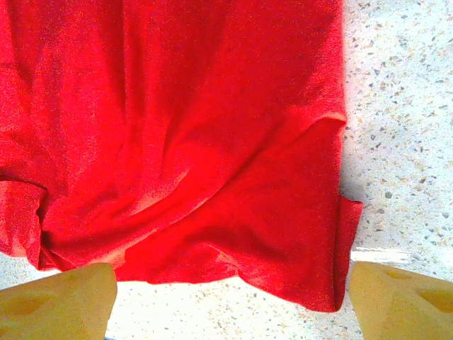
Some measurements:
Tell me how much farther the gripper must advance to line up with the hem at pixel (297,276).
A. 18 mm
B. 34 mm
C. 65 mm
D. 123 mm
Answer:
C
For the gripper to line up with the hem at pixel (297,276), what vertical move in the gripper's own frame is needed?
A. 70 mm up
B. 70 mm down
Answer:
B
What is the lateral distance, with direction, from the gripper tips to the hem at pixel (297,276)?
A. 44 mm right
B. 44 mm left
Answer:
A
